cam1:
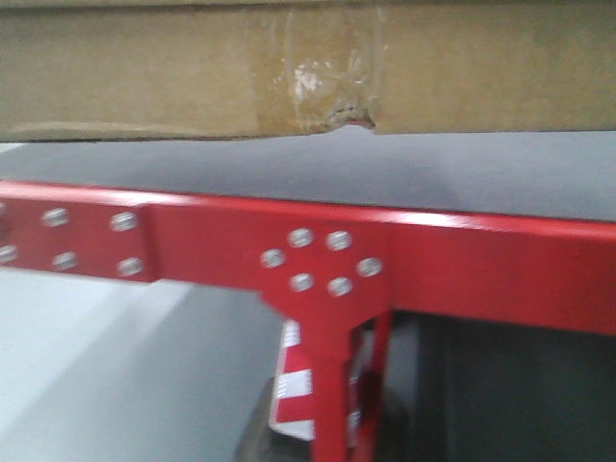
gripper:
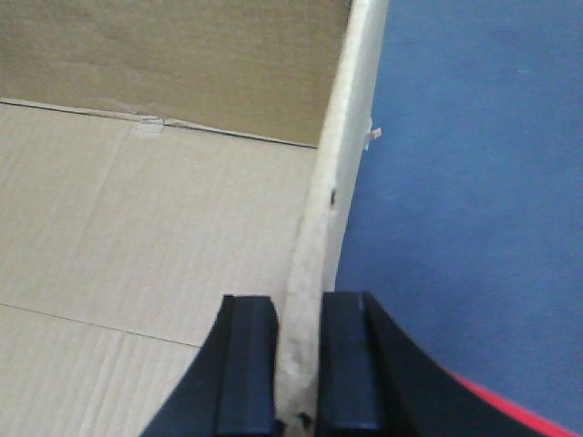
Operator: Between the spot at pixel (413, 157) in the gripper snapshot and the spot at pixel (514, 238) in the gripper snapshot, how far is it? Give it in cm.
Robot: approx. 14.0cm
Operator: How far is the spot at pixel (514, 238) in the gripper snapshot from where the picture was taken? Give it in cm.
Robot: approx. 49.4cm
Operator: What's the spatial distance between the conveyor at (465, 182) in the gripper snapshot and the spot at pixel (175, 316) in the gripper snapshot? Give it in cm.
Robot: approx. 38.6cm
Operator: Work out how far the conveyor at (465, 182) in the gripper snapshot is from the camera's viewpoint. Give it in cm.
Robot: approx. 53.3cm
